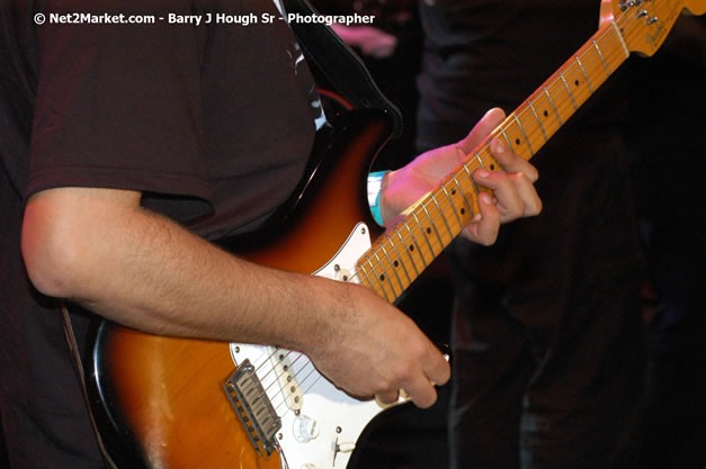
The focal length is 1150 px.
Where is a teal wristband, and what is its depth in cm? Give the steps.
Pixel: (375, 194)
Edge pixels: (375, 171), (377, 223)
Apparent span = sqrt((377 - 375)^2 + (223 - 171)^2) = 52 px
Physical span ≈ 6.0 cm
Depth = focal length * physical span / apparent span = 1150 * 6.0 / 52 = 132.7 cm
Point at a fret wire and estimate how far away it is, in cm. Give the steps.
Pixel: (393, 271)
Edge pixels: (378, 244), (400, 294)
Apparent span = sqrt((400 - 378)^2 + (294 - 244)^2) = 55 px
Physical span ≈ 5.3 cm
Depth = focal length * physical span / apparent span = 1150 * 5.3 / 55 = 110.8 cm
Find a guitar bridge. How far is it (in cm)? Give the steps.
Pixel: (253, 407)
Edge pixels: (238, 367), (270, 453)
Apparent span = sqrt((270 - 238)^2 + (453 - 367)^2) = 92 px
Physical span ≈ 8.1 cm
Depth = focal length * physical span / apparent span = 1150 * 8.1 / 92 = 101.2 cm
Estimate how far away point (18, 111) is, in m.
0.969
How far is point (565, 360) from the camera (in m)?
1.736
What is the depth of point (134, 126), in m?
0.874
